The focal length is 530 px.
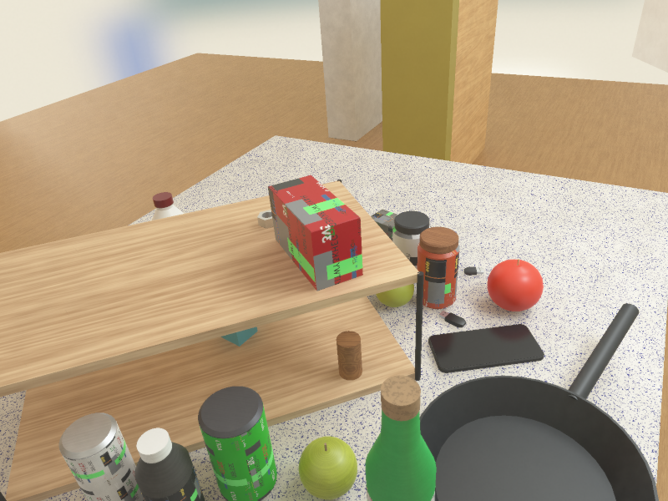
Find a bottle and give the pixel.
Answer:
(400, 447)

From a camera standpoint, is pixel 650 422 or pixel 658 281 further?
pixel 658 281

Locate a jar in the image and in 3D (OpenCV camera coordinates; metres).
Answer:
(438, 265), at (0.155, 0.023, 0.778)

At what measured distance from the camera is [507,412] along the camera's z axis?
646 mm

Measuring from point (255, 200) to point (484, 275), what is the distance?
1.325 ft

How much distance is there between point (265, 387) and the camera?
2.300ft

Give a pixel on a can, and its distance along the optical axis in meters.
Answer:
(238, 443), 0.516 meters

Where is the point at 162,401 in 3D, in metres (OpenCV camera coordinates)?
(-0.225, 0.198, 0.692)

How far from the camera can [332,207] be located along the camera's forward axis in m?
0.601

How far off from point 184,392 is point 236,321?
0.201 m

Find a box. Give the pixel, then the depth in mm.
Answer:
(316, 231), 561 mm

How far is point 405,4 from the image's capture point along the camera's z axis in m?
2.155

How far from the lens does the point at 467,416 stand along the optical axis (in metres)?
0.641

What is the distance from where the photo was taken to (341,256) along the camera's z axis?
592 millimetres

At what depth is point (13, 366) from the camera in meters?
0.530

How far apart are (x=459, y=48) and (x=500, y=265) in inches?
79.11

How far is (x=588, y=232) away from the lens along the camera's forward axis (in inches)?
38.81

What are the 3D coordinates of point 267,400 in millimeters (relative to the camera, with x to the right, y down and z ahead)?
(-86, 194, 682)

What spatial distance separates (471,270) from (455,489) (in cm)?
40.8

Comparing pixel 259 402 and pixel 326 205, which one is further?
pixel 326 205

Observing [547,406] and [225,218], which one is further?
[225,218]
